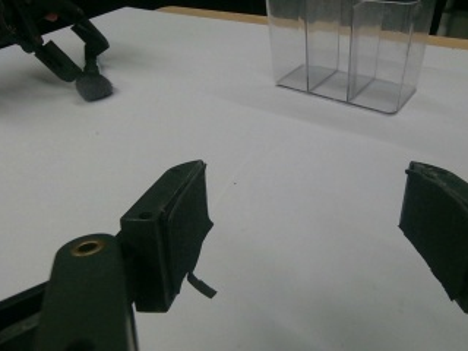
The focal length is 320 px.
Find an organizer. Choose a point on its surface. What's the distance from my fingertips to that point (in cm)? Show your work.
Where the fingertips would meet: pixel (305, 193), depth ≈ 11.2 cm
Organizer: pixel (348, 43), depth ≈ 24.6 cm
Ahead = object depth - fingertip depth = 24.6 - 11.2 = 13.4 cm
Right of the fingertips ≈ 4.4 cm
Down from the fingertips ≈ -10.9 cm
Distance = √(ahead² + right² + down²) = √(13.4² + 4.4² + (-10.9)²) = 17.8 cm
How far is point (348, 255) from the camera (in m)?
0.171
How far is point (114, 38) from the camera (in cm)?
48.0
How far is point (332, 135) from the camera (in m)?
0.252
